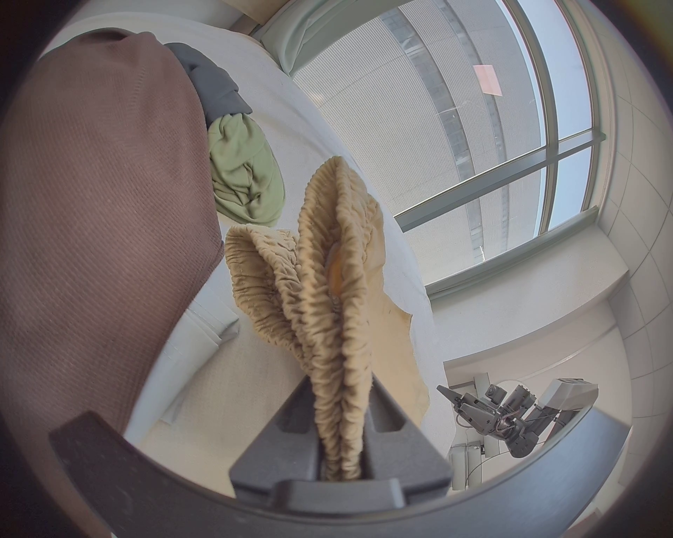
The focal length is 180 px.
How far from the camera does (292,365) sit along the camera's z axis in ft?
0.508

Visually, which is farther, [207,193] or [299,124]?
[299,124]

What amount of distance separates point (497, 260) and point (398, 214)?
4.058 feet

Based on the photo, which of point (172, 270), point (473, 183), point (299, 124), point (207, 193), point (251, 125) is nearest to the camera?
point (172, 270)

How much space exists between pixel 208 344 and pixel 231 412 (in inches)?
2.08

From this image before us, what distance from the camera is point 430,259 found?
1.723 metres

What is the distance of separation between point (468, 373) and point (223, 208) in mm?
2740

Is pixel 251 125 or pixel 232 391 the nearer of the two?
pixel 232 391

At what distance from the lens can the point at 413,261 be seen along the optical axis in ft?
4.111

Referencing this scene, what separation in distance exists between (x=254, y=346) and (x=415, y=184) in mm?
1450

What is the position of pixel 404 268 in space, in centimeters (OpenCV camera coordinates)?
(31.3, -0.2, 80.2)

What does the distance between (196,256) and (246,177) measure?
9.4cm

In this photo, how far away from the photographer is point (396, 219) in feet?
4.742

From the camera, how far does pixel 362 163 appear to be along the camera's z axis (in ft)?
3.637

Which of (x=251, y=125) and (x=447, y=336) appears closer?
(x=251, y=125)

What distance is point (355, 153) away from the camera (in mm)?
1055

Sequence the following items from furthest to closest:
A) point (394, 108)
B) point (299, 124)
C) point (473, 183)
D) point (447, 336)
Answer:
point (447, 336) > point (473, 183) > point (394, 108) > point (299, 124)

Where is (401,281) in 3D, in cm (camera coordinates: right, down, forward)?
(24.2, 4.4, 65.2)

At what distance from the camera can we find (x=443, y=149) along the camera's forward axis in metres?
0.991

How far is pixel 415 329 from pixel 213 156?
659mm

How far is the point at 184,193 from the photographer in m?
0.096

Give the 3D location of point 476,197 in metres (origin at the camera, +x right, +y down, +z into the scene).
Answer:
(1.082, -0.555, 1.125)

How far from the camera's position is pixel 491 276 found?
1.627 metres
